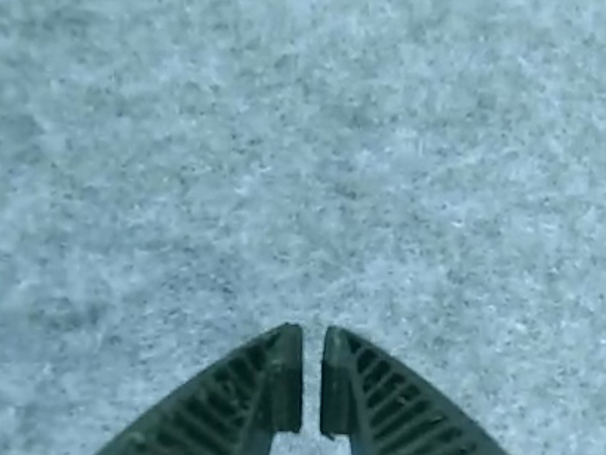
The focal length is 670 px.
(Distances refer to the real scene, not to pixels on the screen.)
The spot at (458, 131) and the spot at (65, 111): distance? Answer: The spot at (458, 131) and the spot at (65, 111) sit about 0.09 m from each other.
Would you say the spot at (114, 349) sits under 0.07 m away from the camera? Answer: No.
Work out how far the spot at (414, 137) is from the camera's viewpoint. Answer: The spot at (414, 137) sits 0.16 m from the camera.
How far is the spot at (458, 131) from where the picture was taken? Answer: Looking through the camera, the spot at (458, 131) is about 0.16 m away.
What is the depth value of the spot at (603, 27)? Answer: Looking through the camera, the spot at (603, 27) is about 0.16 m away.
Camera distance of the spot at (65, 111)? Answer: The z-distance from the camera to the spot at (65, 111) is 0.15 m.
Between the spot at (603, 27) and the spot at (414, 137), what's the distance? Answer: The actual distance between the spot at (603, 27) and the spot at (414, 137) is close to 0.06 m.
